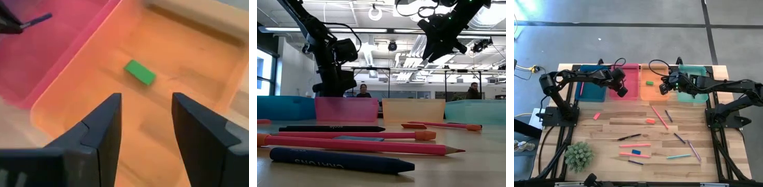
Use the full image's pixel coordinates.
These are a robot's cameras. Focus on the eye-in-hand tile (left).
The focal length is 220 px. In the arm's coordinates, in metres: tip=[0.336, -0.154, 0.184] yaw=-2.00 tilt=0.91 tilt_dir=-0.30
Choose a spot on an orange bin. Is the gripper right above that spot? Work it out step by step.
Orange bin: at (247, 25)
Spot straight below the gripper: (162, 158)
Gap right in the image: about 0.124 m
Gap up in the image: about 0.150 m
Image right, in the arm's axes = (cos(yaw), sin(yaw)) = (cos(-2.00), sin(-2.00)) = (-0.416, -0.909)
Image up, in the arm's axes = (-sin(yaw), cos(yaw)) = (0.909, -0.416)
Move = gap right * image right + gap up * image up = 0.124 * (-0.416, -0.909) + 0.150 * (0.909, -0.416) = (0.085, -0.175) m
Target = tip + move = (0.336, -0.154) + (0.085, -0.175) = (0.421, -0.329) m
Length of the move = sqrt(0.085^2 + (-0.175)^2) = 0.195 m
Lined up (within 0.02 m)? 0.195 >= 0.02, so no
